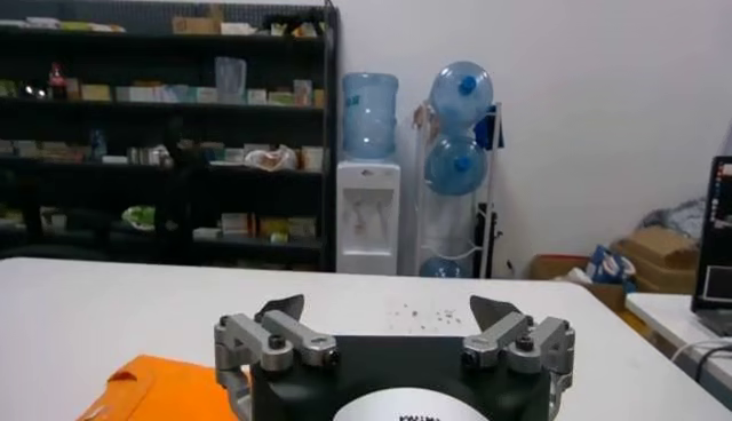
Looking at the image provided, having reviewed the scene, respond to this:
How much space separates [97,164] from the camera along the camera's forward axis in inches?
73.59

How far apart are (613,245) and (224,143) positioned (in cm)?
227.4

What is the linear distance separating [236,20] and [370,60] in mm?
721

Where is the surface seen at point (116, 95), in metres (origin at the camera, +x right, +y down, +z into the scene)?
(-1.328, -0.608, 1.939)

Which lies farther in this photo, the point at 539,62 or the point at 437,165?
the point at 539,62

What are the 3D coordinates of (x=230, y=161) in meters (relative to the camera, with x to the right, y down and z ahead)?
(-0.712, -0.255, 1.903)

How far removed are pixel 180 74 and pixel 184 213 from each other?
37.50 inches

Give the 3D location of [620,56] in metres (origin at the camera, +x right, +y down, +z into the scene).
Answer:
(1.313, -0.814, 1.947)

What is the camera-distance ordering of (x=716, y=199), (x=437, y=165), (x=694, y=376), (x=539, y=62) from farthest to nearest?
1. (x=539, y=62)
2. (x=437, y=165)
3. (x=716, y=199)
4. (x=694, y=376)

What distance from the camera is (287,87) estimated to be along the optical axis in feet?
6.387

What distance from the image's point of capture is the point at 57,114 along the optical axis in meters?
2.054

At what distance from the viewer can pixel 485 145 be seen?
1751 mm

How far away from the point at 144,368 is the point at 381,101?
5.005 ft

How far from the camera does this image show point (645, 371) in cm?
47.5

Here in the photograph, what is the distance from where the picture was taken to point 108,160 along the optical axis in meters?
1.898

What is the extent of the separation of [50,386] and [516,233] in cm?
212.8

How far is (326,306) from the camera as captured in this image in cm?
62.7

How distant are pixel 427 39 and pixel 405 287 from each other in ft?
5.396

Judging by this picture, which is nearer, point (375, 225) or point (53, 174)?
point (375, 225)

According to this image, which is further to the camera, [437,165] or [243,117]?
[243,117]

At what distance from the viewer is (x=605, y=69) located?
1961mm

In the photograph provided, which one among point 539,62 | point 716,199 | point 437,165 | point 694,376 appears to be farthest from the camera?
point 539,62

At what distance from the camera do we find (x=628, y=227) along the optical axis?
2.143 m
